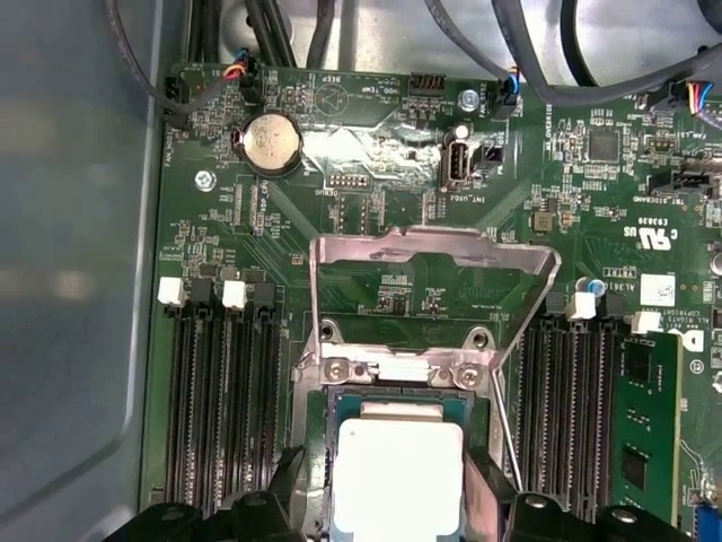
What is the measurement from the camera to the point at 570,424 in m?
0.159

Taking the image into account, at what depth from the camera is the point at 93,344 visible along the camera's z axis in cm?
12.8

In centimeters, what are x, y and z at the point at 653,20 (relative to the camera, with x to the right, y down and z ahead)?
(12.2, -10.5, 18.2)

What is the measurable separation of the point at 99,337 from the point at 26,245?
4.1 centimetres

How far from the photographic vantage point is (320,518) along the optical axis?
0.157 meters

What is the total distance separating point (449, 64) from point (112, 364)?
0.164 meters

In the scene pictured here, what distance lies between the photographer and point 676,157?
0.167m

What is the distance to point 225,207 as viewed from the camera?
16.2 cm

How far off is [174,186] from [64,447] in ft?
0.295

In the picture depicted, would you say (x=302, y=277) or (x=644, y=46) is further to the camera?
(x=644, y=46)

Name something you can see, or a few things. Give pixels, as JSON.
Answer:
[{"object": "hinged socket plate", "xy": [434, 254]}]

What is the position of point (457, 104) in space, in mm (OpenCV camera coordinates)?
(37, -63, 165)

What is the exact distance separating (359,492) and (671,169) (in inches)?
6.43

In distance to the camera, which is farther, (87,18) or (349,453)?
(349,453)

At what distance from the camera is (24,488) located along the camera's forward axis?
10.3 cm

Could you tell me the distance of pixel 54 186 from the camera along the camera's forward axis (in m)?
0.108

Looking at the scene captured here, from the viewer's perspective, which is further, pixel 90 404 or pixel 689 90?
pixel 689 90

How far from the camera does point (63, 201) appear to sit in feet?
0.367
